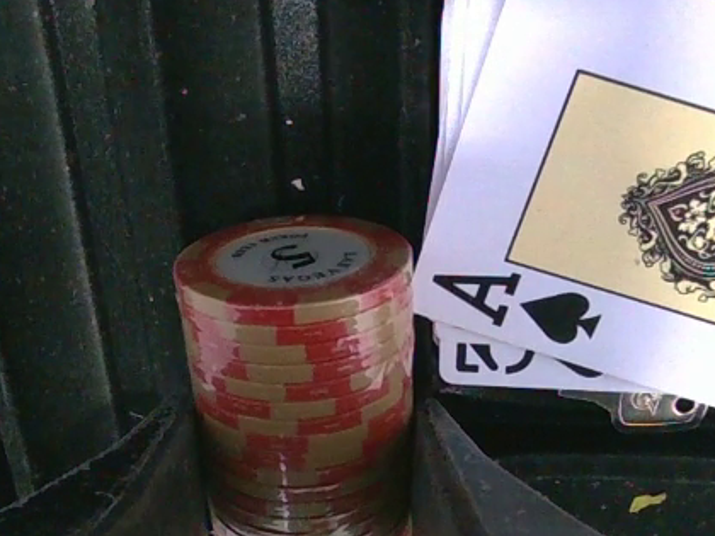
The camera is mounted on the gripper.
What's the depth to the spot at pixel (508,528)?
A. 3 inches
B. 2 inches
C. 1 inch
-> A
What's the depth to the spot at pixel (566,528)?
A. 8 inches
B. 3 inches
C. 5 inches
-> B
What's the depth to the spot at pixel (349,523)?
A. 5 inches
B. 2 inches
-> A
What's the depth to the spot at pixel (181,189)?
A. 6 inches
B. 9 inches
C. 14 inches
D. 22 inches
-> A
What's the depth to the spot at pixel (222,278)?
A. 5 inches
B. 7 inches
-> A
